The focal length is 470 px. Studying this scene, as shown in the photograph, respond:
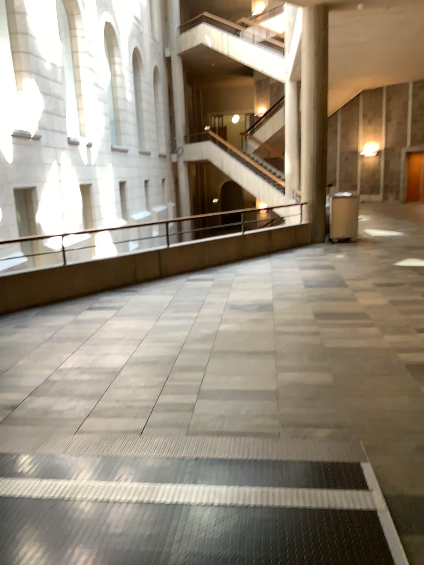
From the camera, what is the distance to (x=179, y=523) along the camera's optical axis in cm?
224

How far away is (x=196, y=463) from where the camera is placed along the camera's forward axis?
8.96 ft

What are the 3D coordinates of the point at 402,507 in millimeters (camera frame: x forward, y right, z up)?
(2336, 945, -1146)

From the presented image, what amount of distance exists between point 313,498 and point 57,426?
1.80 meters

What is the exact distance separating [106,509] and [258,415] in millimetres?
1270

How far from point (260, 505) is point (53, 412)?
5.85ft

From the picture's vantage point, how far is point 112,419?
10.8 feet

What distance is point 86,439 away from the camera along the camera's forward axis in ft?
9.96

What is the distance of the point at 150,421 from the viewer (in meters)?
3.24

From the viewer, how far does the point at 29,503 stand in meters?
2.38

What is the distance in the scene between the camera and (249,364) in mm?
4164

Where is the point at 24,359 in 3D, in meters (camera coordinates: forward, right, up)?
(4.51, -1.78, -0.80)

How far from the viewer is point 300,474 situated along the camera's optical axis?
2592 millimetres

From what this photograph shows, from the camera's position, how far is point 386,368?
392 centimetres

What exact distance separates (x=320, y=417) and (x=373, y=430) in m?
0.35

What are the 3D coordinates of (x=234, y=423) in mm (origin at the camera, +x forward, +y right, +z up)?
(3162, 154, -989)
